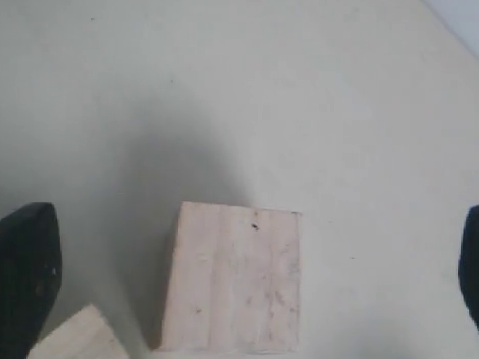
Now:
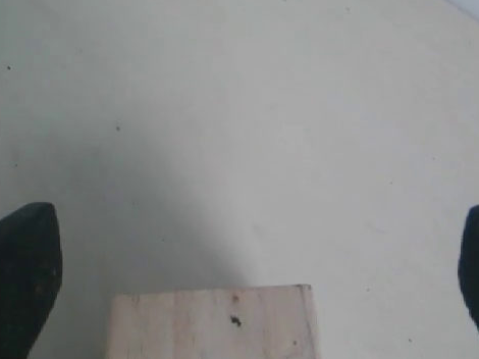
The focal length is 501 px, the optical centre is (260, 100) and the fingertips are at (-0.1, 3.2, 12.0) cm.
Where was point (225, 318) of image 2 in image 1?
[249, 224]
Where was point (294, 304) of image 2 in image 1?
[290, 223]
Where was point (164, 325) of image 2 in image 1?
[213, 224]
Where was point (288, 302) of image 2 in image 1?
[287, 221]
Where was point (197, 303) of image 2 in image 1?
[233, 213]
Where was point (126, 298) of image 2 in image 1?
[190, 203]
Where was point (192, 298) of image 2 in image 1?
[230, 209]
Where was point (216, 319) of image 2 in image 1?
[243, 224]
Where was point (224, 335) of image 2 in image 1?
[247, 234]
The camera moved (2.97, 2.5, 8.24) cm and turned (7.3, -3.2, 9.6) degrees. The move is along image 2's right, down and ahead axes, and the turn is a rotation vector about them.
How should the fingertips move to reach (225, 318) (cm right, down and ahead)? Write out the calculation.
In image 1: (249, 224)
Lens distortion: small
Without the rotation = (249, 224) rotated by (-7.3, 3.2, -9.6) degrees = (304, 292)
Disparity in x = 304 - 225 = 79 px
Pixels from centre = 304 - 260 = 44 px
Depth = (focal length * move right - pixels from centre * move ahead) / disparity = (501 * 2.97 - 44 * 8.24) / 79 = (1487.97 - 362.56) / 79 = 1125.41 / 79 = 14.2 cm
Right of the camera = (x - centre x) * depth / focal length = (225 - 260) * 14.2 / 501 = -1.0 cm
Down from the camera = (y - centre y) * depth / focal length = (318 - 100) * 14.2 / 501 = 6.2 cm
Offset = (right, down, depth) - fingertips = (-1.0, 6.2, 14.2) - (-0.1, 3.2, 12.0) = (-0.9, 3.0, 2.2) cm
Between the fingers? no
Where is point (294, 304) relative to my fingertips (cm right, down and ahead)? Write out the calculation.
In image 1: (290, 223)
Lens distortion: small
Without the rotation = (290, 223) rotated by (-7.3, 3.2, -9.6) degrees = (346, 284)
Disparity in x = 346 - 294 = 52 px
Pixels from centre = 346 - 260 = 86 px
Depth = (focal length * move right - pixels from centre * move ahead) / disparity = (501 * 2.97 - 86 * 8.24) / 52 = (1487.97 - 708.64) / 52 = 779.33 / 52 = 15.0 cm
Right of the camera = (x - centre x) * depth / focal length = (294 - 260) * 15.0 / 501 = 1.0 cm
Down from the camera = (y - centre y) * depth / focal length = (304 - 100) * 15.0 / 501 = 6.1 cm
Offset = (right, down, depth) - fingertips = (1.0, 6.1, 15.0) - (-0.1, 3.2, 12.0) = (1.1, 2.9, 3.0) cm
Between the fingers? no
